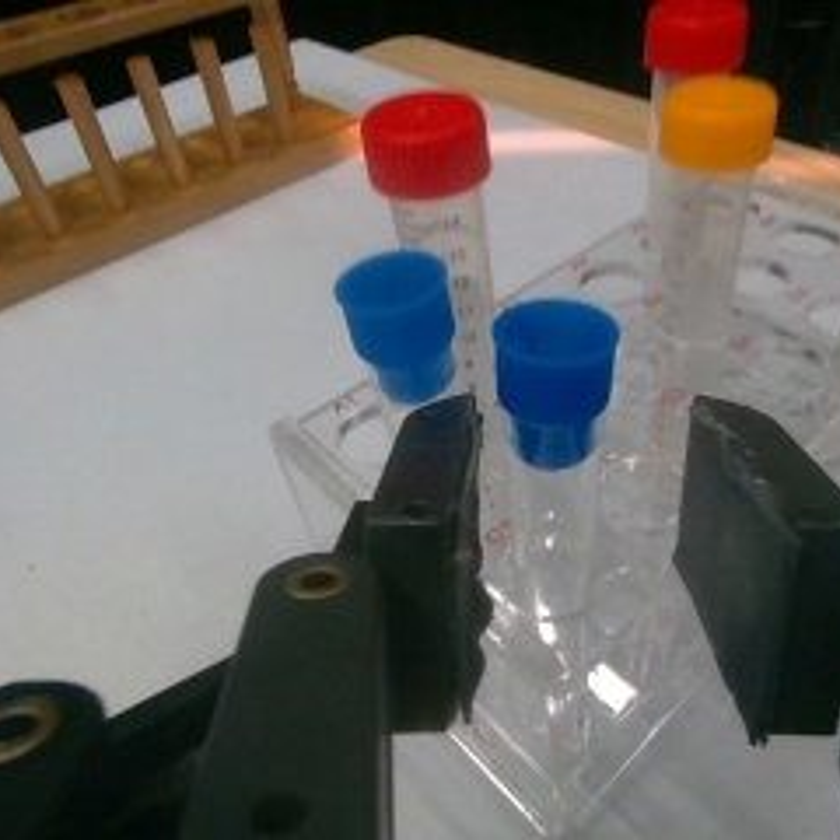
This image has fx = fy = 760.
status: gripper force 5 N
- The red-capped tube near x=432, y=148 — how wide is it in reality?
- 2.1 cm.
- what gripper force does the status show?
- 5 N
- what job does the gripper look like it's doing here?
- picking or placing a test tube
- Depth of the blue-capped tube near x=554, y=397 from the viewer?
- 8.2 cm.
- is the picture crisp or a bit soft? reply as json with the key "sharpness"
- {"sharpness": "a bit soft"}
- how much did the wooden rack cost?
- i can't tell what it cost from a photo.
